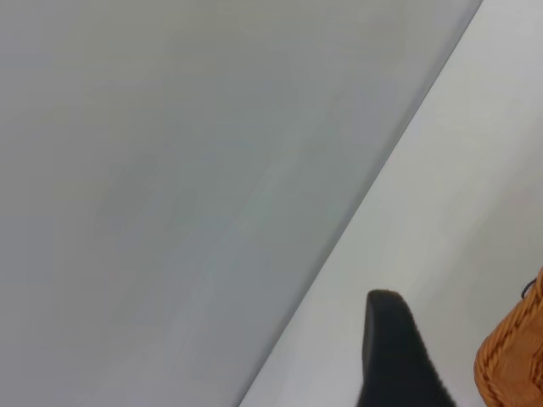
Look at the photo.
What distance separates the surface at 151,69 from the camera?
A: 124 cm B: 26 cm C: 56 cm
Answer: C
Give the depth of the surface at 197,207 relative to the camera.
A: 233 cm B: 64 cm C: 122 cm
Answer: B
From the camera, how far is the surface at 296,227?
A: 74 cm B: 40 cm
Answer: A
